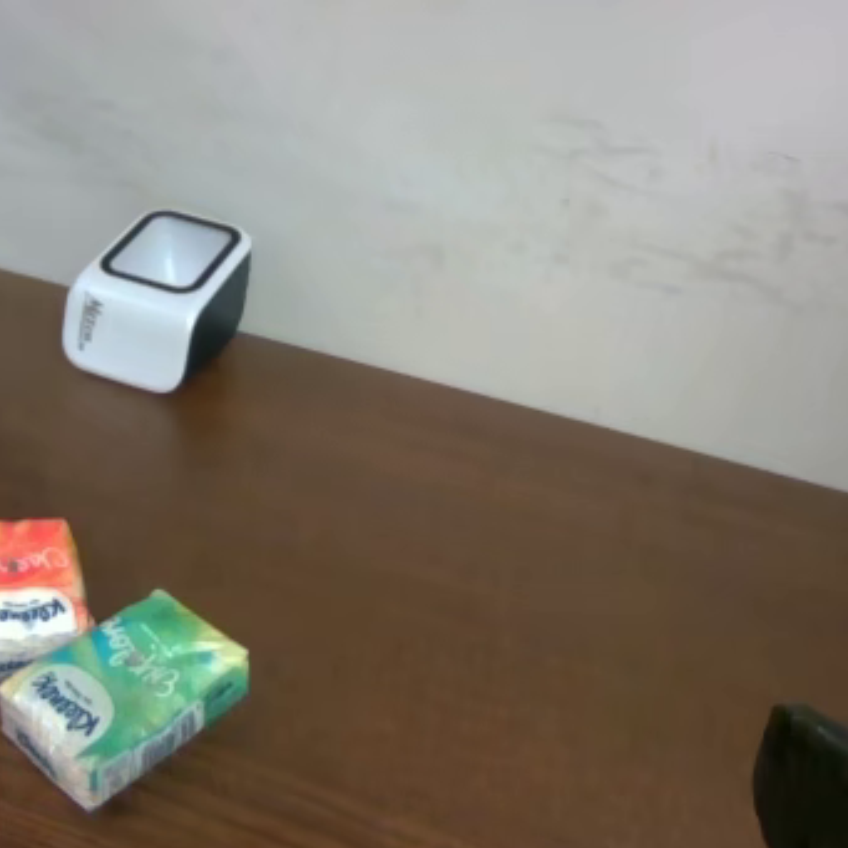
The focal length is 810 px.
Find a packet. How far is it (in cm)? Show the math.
Position in the image: (113, 700)
Opposite edges: (32, 758), (211, 627)
Apparent span = sqrt((211 - 32)^2 + (758 - 627)^2) = 222 px
True span ≈ 7.4 cm
Distance from the camera = focal length * true span / apparent span = 810 * 7.4 / 222 = 27.0 cm
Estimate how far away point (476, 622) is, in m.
0.396
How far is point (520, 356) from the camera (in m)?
0.617
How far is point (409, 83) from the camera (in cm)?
55.4
